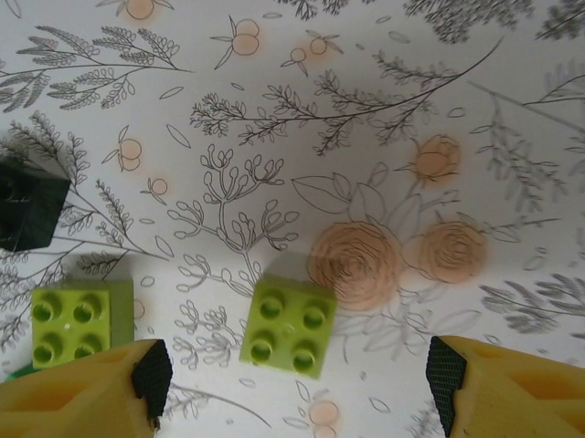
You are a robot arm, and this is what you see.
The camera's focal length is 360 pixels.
Switching this landscape shot to portrait by rotating it 90 degrees to the left, is the light green brick at (288,327) above or below the black brick at (27,205)?
Answer:
above
If someone said the camera shows the black brick at (27,205) on the gripper's right, would you agree or disagree?
Answer:
disagree
